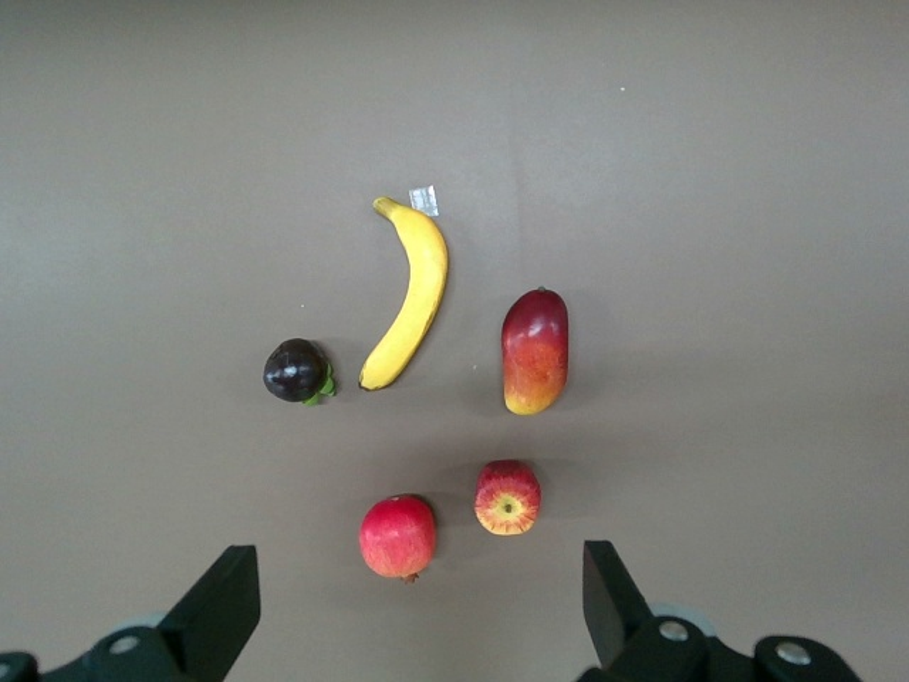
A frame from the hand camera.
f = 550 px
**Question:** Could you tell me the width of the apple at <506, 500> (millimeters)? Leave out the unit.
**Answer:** 62

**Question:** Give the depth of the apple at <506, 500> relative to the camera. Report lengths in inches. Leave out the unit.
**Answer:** 20.4

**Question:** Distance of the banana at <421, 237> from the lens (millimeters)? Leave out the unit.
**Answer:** 519

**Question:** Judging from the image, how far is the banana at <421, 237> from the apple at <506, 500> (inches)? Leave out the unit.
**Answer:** 10.2

